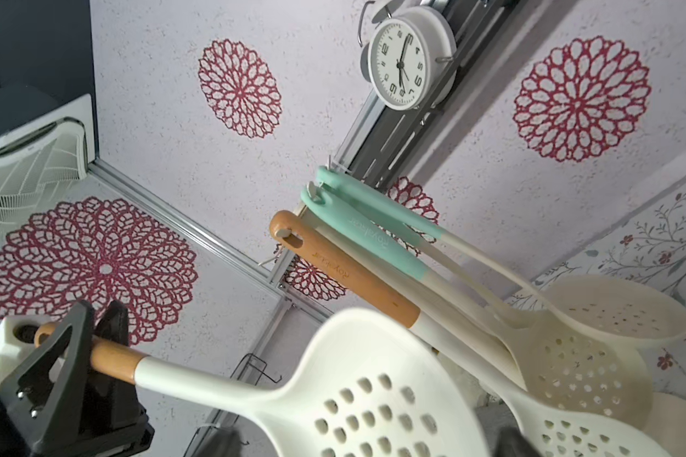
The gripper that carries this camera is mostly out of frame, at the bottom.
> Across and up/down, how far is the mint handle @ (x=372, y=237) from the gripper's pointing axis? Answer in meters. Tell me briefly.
Move 0.002 meters to the right and 0.037 meters down.
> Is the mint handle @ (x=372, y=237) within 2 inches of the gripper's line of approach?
yes
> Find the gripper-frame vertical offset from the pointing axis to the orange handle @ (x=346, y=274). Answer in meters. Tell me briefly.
The gripper should go 0.051 meters down.
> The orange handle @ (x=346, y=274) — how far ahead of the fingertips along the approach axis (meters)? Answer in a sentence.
Along where the gripper points, the separation between its tips and the orange handle @ (x=346, y=274) is 0.165 meters.
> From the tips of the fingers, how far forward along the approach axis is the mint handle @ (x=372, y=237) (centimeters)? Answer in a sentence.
The gripper's remaining advance to be level with the mint handle @ (x=372, y=237) is 19.1 centimeters.
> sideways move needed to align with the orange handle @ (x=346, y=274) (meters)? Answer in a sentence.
The off-center distance of the orange handle @ (x=346, y=274) from the gripper centerline is 0.016 meters to the left.
